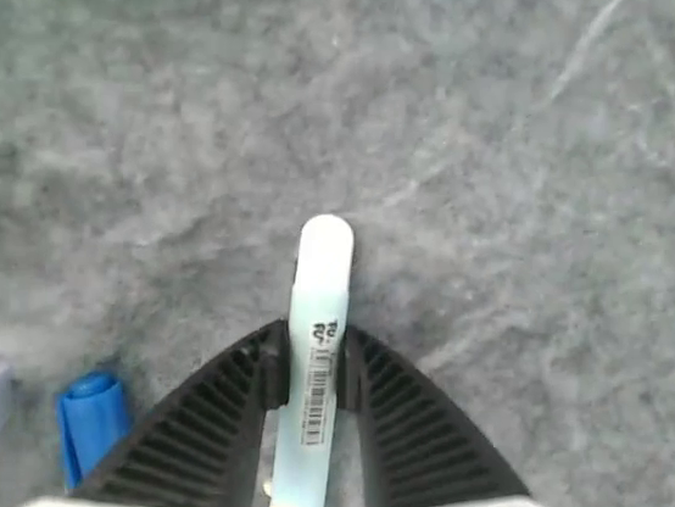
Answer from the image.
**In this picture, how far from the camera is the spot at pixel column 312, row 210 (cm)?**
13.2 cm

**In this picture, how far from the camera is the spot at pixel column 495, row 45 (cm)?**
12.5 cm

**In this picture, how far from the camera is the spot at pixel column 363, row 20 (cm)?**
12.5 cm

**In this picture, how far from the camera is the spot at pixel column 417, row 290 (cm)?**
13.5 cm

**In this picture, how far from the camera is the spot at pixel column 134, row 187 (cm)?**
13.2 cm

